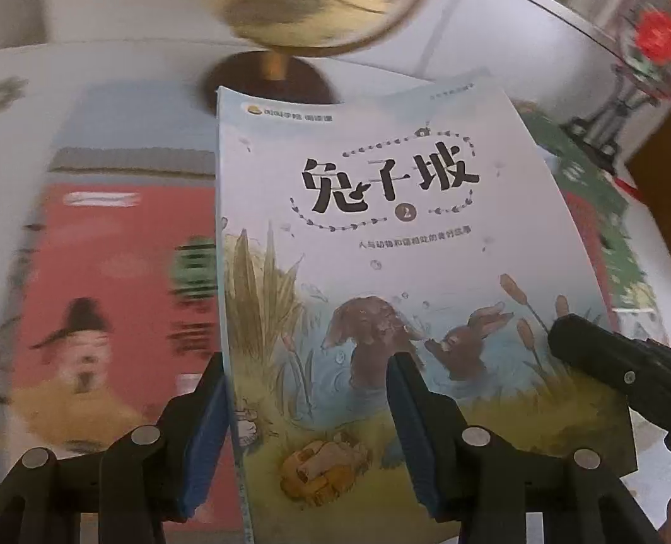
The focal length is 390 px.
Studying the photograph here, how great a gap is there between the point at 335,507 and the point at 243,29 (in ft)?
0.998

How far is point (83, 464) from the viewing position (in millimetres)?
65

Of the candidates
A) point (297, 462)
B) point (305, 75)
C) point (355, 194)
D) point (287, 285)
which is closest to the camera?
point (297, 462)

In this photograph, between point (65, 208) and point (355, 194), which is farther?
point (65, 208)

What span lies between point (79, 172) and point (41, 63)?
223mm

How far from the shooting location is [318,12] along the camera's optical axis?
8.70 inches

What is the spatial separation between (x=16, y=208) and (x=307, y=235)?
0.253m

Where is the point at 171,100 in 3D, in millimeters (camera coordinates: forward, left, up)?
(323, 156, 166)

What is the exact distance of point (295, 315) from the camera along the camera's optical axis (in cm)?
13.1

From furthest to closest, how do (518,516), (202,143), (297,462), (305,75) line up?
(305,75) > (202,143) > (297,462) > (518,516)

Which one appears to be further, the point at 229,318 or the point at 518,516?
the point at 229,318

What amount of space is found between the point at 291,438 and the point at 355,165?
11.7 centimetres

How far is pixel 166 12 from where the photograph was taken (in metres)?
0.348

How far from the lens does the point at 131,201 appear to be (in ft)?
0.822

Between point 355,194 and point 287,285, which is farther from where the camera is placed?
point 355,194

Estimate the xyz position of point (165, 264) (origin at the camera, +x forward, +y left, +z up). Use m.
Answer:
(0.235, 0.110, 0.005)

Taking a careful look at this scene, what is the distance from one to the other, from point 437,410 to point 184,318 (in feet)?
0.581

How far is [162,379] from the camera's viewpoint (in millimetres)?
199

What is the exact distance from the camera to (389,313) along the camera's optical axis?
0.473ft

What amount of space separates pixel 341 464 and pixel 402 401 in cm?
3.7

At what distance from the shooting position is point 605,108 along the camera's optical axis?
17.95 inches

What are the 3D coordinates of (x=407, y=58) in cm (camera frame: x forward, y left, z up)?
(45.4, -10.0, 28.2)

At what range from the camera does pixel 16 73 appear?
0.294 meters
